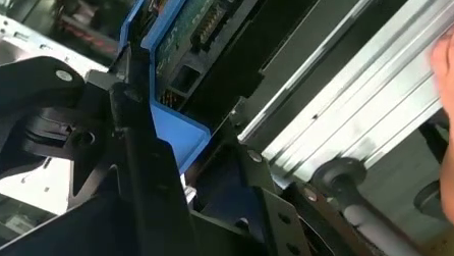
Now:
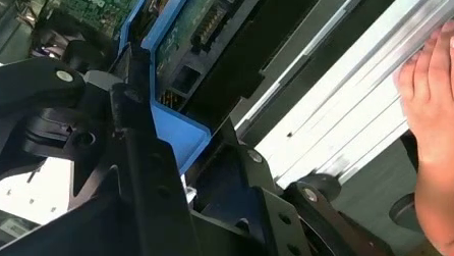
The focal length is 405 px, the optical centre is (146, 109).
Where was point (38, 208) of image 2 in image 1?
[52, 197]
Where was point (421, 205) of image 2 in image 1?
[448, 191]
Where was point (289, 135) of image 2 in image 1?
[315, 117]
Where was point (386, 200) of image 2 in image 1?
[396, 195]
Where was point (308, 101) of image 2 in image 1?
[336, 80]
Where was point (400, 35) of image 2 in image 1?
[435, 8]
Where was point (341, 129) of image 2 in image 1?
[369, 109]
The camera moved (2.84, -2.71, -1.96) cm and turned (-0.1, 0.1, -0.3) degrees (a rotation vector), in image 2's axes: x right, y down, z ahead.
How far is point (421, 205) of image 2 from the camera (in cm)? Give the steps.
Same point in image 1: (448, 191)
Lens distortion: too large to triangulate
Estimated depth ~ 64.7 cm
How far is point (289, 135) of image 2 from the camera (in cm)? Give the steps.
Same point in image 1: (315, 117)
Lens distortion: small
Without the rotation = (315, 117) rotated by (0.1, -0.1, 0.3) degrees = (314, 117)
Disparity in x = 314 - 289 = 25 px
Pixels from centre = 314 - 146 = 168 px
Depth = (focal length * move right - pixels from centre * move ahead) / disparity = (405 * 2.84 - 168 * (-1.96)) / 25 = (1150.2 - (-329.28)) / 25 = 1479.48 / 25 = 59.2 cm
